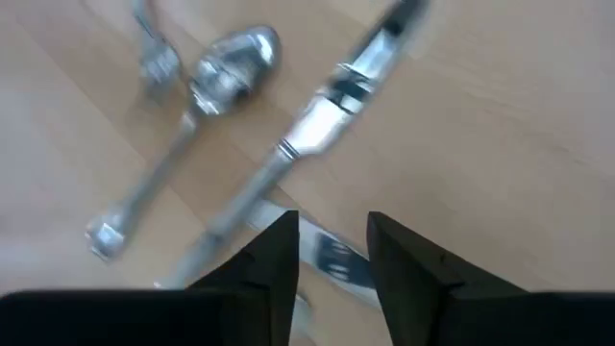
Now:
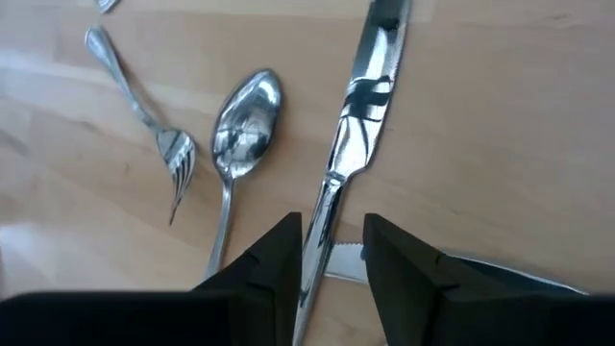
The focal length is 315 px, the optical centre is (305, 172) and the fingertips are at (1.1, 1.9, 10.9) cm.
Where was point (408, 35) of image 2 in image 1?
[400, 60]
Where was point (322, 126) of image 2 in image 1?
[296, 99]
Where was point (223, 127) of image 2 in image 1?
[209, 58]
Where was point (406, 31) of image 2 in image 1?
[399, 55]
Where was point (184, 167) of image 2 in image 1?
[159, 78]
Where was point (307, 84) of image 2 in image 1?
[300, 57]
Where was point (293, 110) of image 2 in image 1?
[279, 74]
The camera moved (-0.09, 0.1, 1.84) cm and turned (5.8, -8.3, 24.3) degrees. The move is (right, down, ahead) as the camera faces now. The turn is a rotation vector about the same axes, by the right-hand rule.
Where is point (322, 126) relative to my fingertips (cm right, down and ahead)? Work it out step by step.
In image 1: (296, 99)
Lens distortion: small
With the camera's turn undone = (296, 99) rotated by (-5.8, 8.3, -24.3) degrees = (318, 132)
Disparity in y = 132 − 126 = 6 px, too small to triangulate
Depth by eye ≈ 15.8 cm
Right of the camera = (x − centre x) × depth ÷ focal length = (322 − 305) × 15.8 ÷ 315 = 0.9 cm
Down from the camera = (y − centre y) × depth ÷ focal length = (126 − 172) × 15.8 ÷ 315 = -2.3 cm
Offset = (right, down, depth) − fingertips = (0.9, -2.3, 15.8) − (1.1, 1.9, 10.9) = (-0.2, -4.2, 4.9) cm
If I closed now, would that point be between the fingertips? no
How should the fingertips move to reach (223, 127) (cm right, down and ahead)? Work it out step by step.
In image 1: (209, 58)
Lens distortion: small
With the camera's turn undone = (209, 58) rotated by (-5.8, 8.3, -24.3) degrees = (228, 133)
Disparity in y = 133 − 127 = 6 px, too small to triangulate
Depth by eye ≈ 18.2 cm
Right of the camera = (x − centre x) × depth ÷ focal length = (223 − 305) × 18.2 ÷ 315 = -4.7 cm
Down from the camera = (y − centre y) × depth ÷ focal length = (127 − 172) × 18.2 ÷ 315 = -2.6 cm
Offset = (right, down, depth) − fingertips = (-4.7, -2.6, 18.2) − (1.1, 1.9, 10.9) = (-5.8, -4.5, 7.3) cm
If I closed now, would that point be between the fingertips? no
